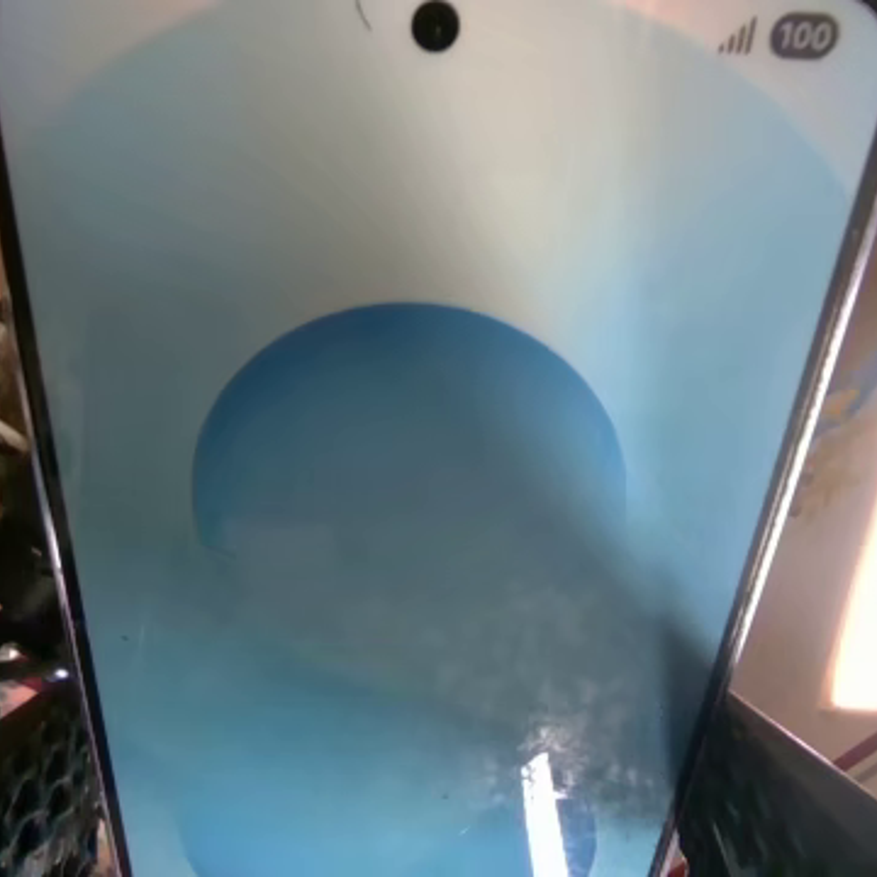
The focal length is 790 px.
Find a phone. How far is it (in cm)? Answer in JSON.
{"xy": [432, 244], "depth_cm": 6.2}
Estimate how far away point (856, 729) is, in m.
2.579
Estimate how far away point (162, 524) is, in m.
0.075
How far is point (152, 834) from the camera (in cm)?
9.5
